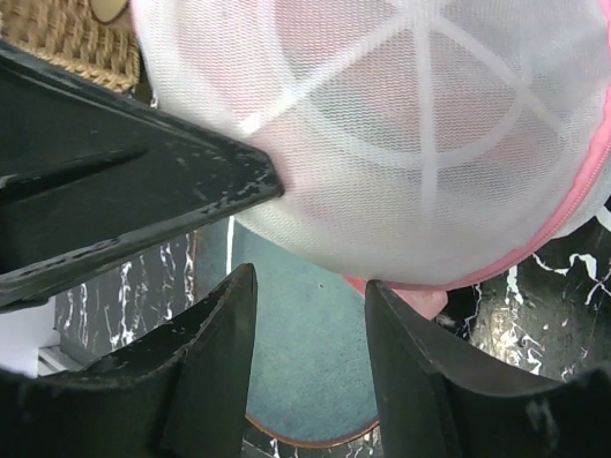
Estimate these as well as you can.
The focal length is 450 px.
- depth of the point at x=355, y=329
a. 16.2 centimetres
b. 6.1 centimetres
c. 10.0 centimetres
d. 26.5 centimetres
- d. 26.5 centimetres
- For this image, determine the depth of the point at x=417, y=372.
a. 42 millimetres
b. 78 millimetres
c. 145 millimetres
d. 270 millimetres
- b. 78 millimetres
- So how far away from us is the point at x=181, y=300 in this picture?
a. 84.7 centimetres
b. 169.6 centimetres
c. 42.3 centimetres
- c. 42.3 centimetres
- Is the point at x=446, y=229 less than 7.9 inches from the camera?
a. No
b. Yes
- b. Yes
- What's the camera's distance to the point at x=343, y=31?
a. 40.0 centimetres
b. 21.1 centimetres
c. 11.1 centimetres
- c. 11.1 centimetres
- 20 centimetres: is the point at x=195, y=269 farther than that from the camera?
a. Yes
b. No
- a. Yes
